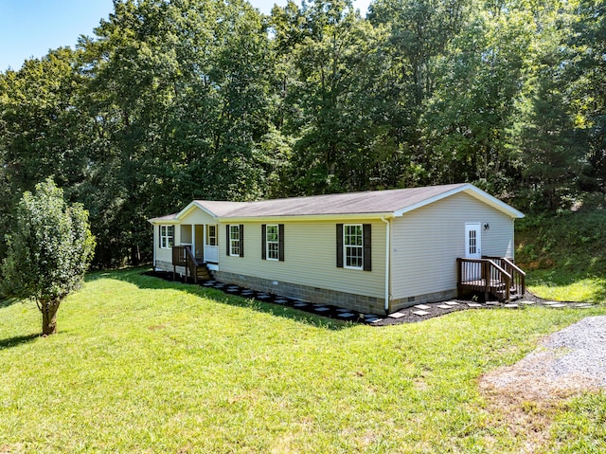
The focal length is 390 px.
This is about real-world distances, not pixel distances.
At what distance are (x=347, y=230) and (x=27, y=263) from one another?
731 centimetres

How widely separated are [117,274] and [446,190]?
1688 centimetres

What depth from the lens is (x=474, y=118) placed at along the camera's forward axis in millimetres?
19406

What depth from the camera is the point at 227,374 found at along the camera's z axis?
5.81 meters

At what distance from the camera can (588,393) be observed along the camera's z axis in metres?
4.32

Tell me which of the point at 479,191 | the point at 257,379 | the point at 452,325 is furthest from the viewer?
the point at 479,191

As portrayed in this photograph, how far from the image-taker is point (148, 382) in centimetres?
561

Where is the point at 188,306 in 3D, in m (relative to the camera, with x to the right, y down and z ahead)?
(-3.20, 2.23, 10.88)

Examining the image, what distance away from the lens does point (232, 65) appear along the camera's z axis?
23750mm

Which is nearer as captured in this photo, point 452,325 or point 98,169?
point 452,325

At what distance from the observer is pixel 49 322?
8828mm

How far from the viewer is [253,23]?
24.9m

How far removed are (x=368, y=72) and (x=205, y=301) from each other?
19.1 m

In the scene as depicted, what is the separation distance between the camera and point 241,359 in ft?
21.1

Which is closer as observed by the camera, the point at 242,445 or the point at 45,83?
the point at 242,445

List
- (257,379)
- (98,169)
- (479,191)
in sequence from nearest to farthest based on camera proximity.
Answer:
(257,379)
(479,191)
(98,169)

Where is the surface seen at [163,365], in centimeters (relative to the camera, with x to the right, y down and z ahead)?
(-226, 224, 629)

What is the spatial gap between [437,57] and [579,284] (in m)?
15.5

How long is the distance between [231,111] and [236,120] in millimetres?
619

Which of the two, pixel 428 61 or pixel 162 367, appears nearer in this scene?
pixel 162 367

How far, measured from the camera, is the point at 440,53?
25.2 m

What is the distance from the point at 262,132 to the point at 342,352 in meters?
21.0

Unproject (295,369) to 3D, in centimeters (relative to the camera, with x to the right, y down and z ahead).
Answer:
(-11, 216, 590)
